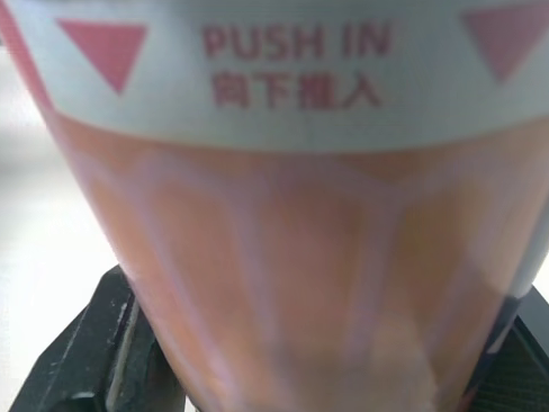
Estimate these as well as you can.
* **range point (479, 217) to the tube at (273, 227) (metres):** 0.023
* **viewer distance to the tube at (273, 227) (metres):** 0.046
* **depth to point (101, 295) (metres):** 0.065
